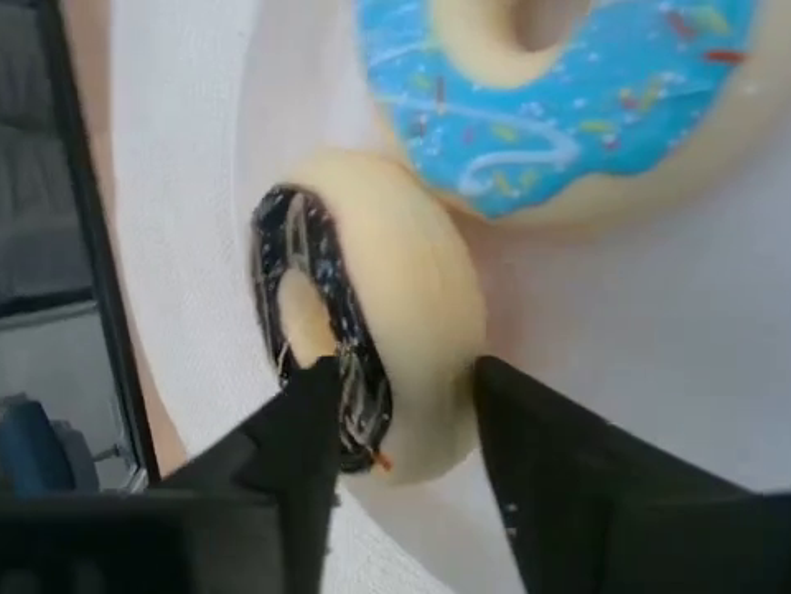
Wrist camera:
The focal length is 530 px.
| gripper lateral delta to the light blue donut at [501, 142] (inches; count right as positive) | +0.5 |
